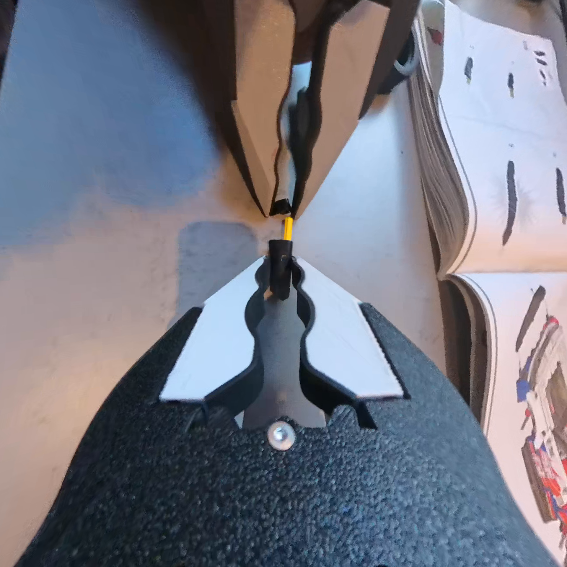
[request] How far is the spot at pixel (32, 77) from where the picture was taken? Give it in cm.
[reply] 14 cm or so.
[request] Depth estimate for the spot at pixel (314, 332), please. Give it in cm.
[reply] The depth is 8 cm.
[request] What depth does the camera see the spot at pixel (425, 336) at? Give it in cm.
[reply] I'd estimate 18 cm.
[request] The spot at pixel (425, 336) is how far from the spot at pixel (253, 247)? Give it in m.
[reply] They're about 0.14 m apart.
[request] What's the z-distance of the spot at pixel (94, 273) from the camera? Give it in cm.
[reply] Roughly 13 cm.
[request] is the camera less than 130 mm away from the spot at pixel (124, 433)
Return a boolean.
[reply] true
